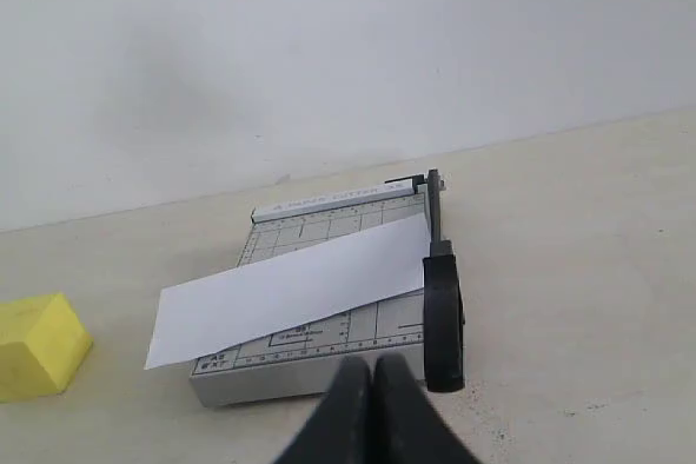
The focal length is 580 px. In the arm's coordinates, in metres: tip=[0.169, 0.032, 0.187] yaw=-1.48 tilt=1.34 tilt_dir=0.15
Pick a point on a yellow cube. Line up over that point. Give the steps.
Yellow cube: at (39, 343)
Going straight down, the gripper lands: below the picture
Offset right in the picture ~ -0.313 m
Offset up in the picture ~ 0.264 m
Picture right, in the arm's axes = (cos(yaw), sin(yaw)) = (cos(-1.48), sin(-1.48)) = (0.091, -0.996)
Picture up, in the arm's axes = (-sin(yaw), cos(yaw)) = (0.996, 0.091)
Move = offset right * picture right + offset up * picture up = -0.313 * (0.091, -0.996) + 0.264 * (0.996, 0.091) = (0.234, 0.336) m
New position = tip + move = (0.169, 0.032) + (0.234, 0.336) = (0.403, 0.368) m
Length of the move = sqrt(0.234**2 + 0.336**2) = 0.409 m
Lined up before the move (within 0.02 m)? 0.409 >= 0.02, so no
